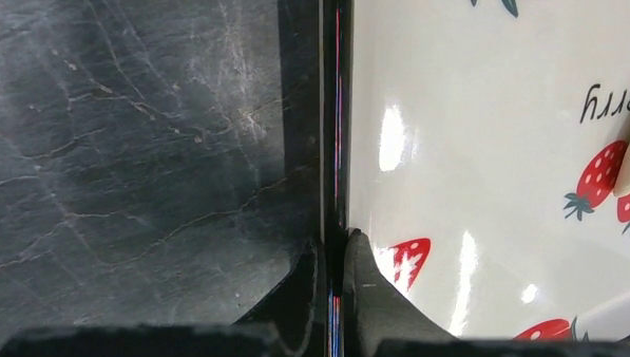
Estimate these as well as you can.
Pick the nearer of the spot at pixel (438,2) and the spot at pixel (55,161).
a) the spot at pixel (438,2)
b) the spot at pixel (55,161)
b)
The spot at pixel (592,105) — depth?
a) 382 mm
b) 185 mm
b)
Need depth of the spot at pixel (605,119) from the camera.
a) 401 mm
b) 834 mm
c) 193 mm
c)
In this picture, how far from the camera is the spot at pixel (213,113)?
a) 172 mm
b) 348 mm
c) 121 mm
d) 245 mm
c)
Depth to the spot at pixel (13,11), please.
a) 95 mm
b) 16 mm
c) 53 mm
d) 30 mm
a)
In three-dimensional space, how far apart are the spot at pixel (55,161) and the spot at pixel (13,11)?
a) 14 mm
b) 21 mm
c) 9 mm
d) 33 mm
d)
Need depth of the spot at pixel (160,196) from the camera.
a) 375 mm
b) 259 mm
c) 179 mm
d) 124 mm
d)
